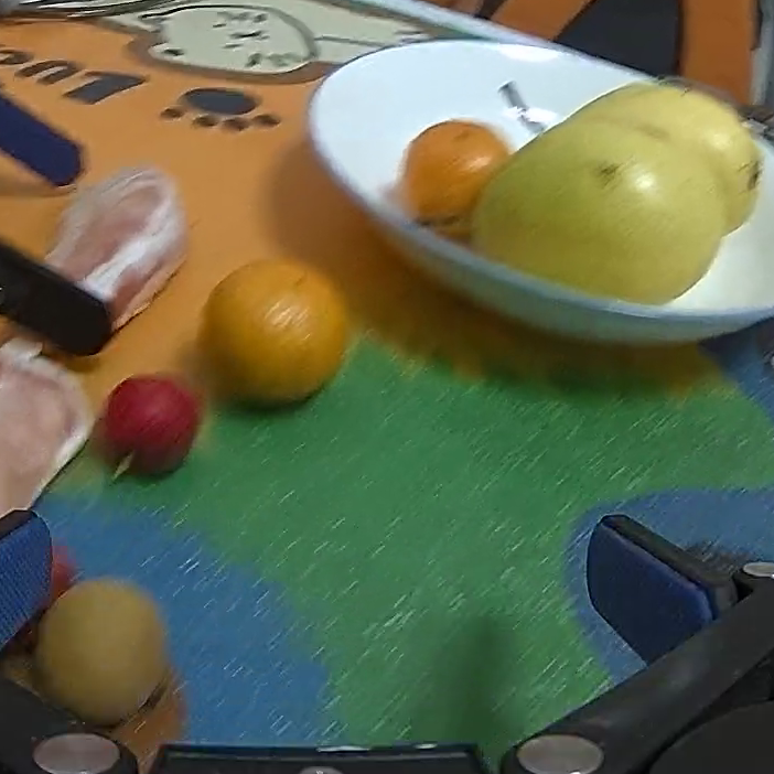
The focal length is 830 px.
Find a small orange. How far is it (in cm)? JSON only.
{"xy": [275, 332], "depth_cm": 20.6}
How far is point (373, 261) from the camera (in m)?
0.28
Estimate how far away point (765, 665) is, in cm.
6.8
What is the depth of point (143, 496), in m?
0.20
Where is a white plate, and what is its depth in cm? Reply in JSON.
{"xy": [379, 98], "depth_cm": 32.6}
